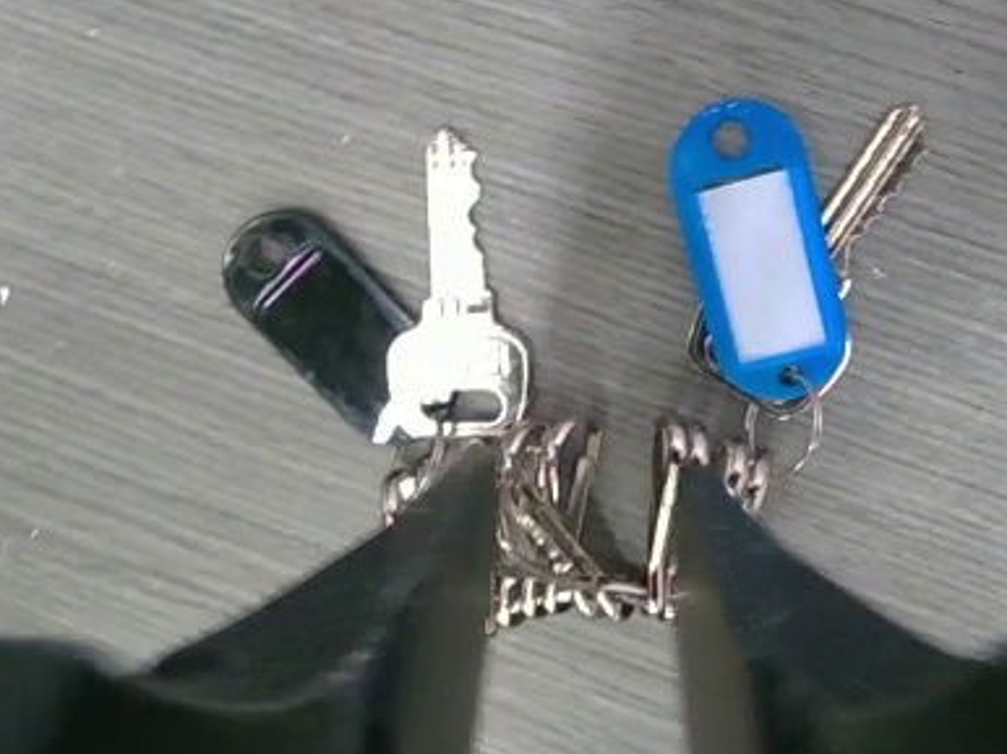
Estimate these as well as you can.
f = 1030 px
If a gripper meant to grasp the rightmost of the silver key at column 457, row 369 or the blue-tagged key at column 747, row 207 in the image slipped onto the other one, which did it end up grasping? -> The silver key
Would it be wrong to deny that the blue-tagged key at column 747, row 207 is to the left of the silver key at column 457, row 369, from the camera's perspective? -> No
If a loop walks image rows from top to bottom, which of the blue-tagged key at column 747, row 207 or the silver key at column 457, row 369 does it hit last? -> The silver key
